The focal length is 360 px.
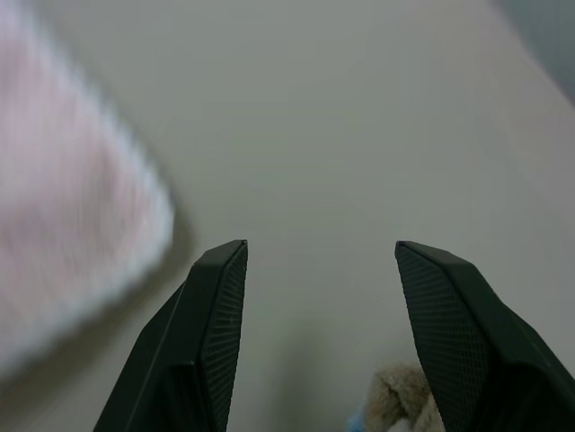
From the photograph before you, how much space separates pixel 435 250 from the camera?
0.09 metres

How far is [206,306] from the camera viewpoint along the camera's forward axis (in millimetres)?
65

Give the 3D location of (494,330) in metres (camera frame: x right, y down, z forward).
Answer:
(0.036, 0.020, 0.060)

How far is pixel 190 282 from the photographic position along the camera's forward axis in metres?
0.07

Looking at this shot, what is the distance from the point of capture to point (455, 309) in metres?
0.07

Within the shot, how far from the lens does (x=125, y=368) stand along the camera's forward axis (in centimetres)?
6.0

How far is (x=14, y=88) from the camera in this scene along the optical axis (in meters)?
0.15

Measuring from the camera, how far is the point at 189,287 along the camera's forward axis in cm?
6.9

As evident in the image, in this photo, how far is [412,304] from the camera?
0.09 metres

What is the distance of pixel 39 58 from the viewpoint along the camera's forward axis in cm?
16.4

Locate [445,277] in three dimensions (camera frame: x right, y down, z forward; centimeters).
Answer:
(3.4, 1.3, 7.3)

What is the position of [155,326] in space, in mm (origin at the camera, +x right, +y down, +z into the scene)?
(-23, 21, 66)
